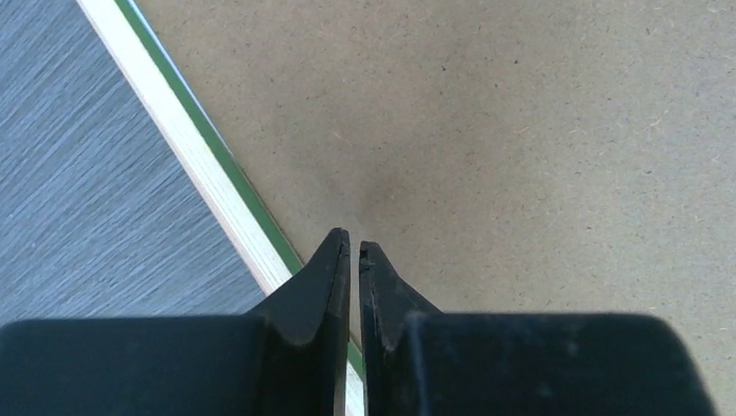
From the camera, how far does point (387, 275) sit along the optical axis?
0.370 feet

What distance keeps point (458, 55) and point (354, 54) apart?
35 mm

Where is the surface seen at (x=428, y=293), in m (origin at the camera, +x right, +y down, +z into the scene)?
(0.013, 0.018, 0.097)

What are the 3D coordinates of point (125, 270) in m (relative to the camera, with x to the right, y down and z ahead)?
(-0.117, 0.030, 0.218)

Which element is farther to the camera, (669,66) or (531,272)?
(531,272)

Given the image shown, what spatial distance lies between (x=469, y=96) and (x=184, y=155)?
0.111 metres

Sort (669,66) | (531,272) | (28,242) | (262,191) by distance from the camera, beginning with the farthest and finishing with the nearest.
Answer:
(28,242)
(262,191)
(531,272)
(669,66)

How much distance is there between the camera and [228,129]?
17.8 centimetres

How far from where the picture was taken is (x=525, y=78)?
0.479 feet

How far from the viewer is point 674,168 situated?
0.142 m

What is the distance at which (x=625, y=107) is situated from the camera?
0.461 ft

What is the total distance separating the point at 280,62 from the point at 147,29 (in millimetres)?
59

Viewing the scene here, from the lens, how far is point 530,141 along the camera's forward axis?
15.0cm

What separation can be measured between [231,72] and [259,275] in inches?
3.15

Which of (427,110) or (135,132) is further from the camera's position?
(135,132)

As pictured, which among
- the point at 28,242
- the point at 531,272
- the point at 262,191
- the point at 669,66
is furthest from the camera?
the point at 28,242

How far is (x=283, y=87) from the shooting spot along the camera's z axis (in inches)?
6.57

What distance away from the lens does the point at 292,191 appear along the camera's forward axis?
177 millimetres

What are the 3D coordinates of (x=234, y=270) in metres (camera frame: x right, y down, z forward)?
(-0.058, 0.027, 0.200)

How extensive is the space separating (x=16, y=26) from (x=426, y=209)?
20.7cm

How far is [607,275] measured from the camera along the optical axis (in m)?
0.154

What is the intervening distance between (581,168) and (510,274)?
1.71 inches

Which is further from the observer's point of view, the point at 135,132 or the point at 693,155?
the point at 135,132
